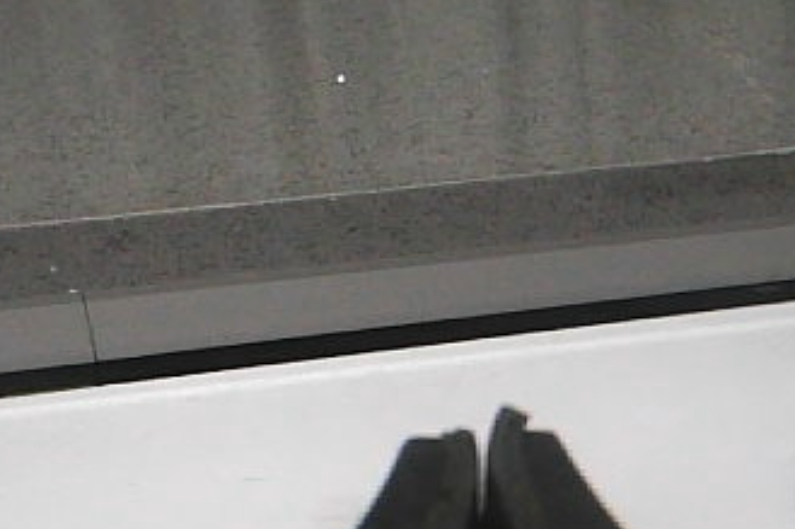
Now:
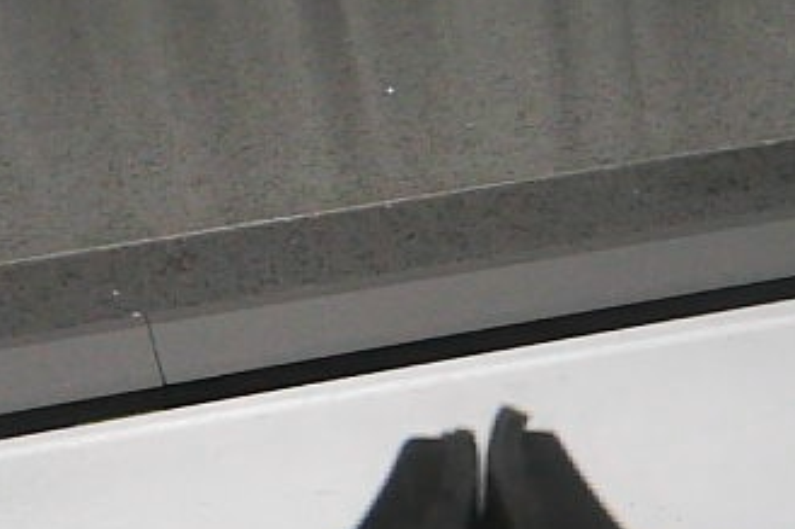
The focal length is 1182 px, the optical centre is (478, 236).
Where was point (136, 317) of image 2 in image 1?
[72, 294]
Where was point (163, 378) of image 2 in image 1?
[95, 354]
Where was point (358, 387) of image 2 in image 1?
[292, 374]
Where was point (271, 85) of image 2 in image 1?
[221, 65]
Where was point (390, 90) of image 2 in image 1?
[340, 79]
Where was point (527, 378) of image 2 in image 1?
[460, 373]
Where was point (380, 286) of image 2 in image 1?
[319, 276]
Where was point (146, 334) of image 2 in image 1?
[80, 310]
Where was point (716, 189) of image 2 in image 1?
[653, 201]
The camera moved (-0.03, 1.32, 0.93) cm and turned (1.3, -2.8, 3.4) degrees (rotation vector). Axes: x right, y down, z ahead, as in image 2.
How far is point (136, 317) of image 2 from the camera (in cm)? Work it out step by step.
Same point in image 1: (72, 294)
Lens distortion: small
With the camera's turn undone = (72, 294) rotated by (-1.3, 2.8, -3.4) degrees = (140, 342)
Shift in y = 342 - 317 = 25 px
Pixels from centre = 342 - 236 = 106 px
Depth = (focal length · move down - pixels from centre · move ahead) / shift = (1182 · 1.32 - 106 · 0.93) / 25 = (1560.24 - 98.58) / 25 = 1461.66 / 25 = 58.5 cm
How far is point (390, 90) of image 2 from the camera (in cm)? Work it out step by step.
Same point in image 1: (340, 79)
Lens distortion: small
With the camera's turn undone = (340, 79) rotated by (-1.3, 2.8, -3.4) degrees = (390, 114)
Shift in y = 114 - 90 = 24 px
Pixels from centre = 114 - 236 = -122 px
Depth = (focal length · move down - pixels from centre · move ahead) / shift = (1182 · 1.32 - (-122) · 0.93) / 24 = (1560.24 - (-113.46)) / 24 = 1673.7 / 24 = 69.7 cm
